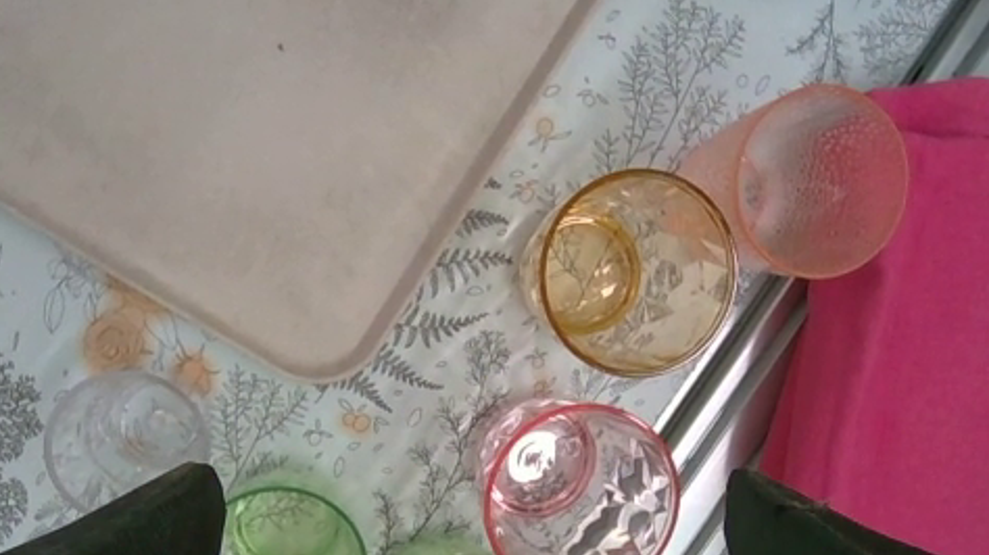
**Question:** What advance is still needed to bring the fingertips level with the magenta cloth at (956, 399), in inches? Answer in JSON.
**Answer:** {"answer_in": 7}

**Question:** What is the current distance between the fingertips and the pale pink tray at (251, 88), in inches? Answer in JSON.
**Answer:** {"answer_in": 12}

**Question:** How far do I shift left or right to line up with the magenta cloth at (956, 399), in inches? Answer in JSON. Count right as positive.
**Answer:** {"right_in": 10}

